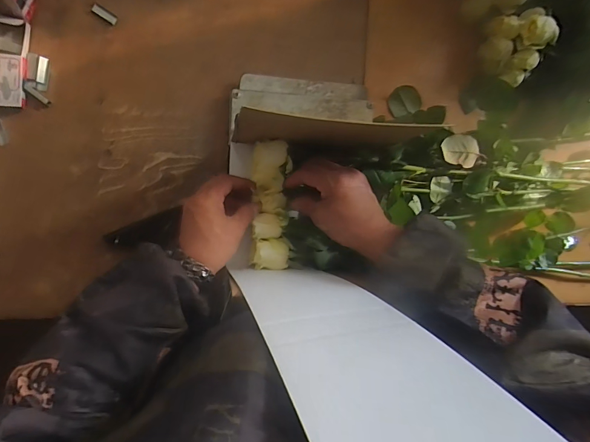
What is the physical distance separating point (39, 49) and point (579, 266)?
899 mm

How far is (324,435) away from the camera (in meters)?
0.182

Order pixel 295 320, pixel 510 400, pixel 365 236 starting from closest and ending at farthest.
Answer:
1. pixel 510 400
2. pixel 295 320
3. pixel 365 236

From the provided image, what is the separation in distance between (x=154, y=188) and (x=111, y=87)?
0.510 feet

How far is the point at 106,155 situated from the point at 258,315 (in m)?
0.355

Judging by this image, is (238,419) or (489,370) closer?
(238,419)

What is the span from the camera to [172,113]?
508 mm

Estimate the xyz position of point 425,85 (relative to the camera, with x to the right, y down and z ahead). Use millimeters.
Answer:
(210, -221, 589)

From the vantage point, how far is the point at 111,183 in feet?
1.609

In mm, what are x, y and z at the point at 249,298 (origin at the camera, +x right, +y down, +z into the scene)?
(-44, 74, 329)

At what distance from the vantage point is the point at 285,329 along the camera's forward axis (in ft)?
0.901

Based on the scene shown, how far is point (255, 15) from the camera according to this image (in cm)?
52.2

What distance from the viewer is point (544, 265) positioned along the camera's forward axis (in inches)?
23.81

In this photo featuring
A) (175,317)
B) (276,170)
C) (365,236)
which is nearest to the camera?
(175,317)

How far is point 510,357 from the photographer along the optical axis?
0.994ft

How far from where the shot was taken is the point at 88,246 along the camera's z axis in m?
0.481

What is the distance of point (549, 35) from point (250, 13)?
0.427 metres

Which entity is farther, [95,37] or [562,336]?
[95,37]

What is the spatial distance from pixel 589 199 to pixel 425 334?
1.553 feet

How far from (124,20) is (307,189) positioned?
36.1cm

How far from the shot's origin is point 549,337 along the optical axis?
11.76 inches

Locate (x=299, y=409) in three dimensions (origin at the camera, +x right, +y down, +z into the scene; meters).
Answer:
(0.002, 0.107, 0.198)
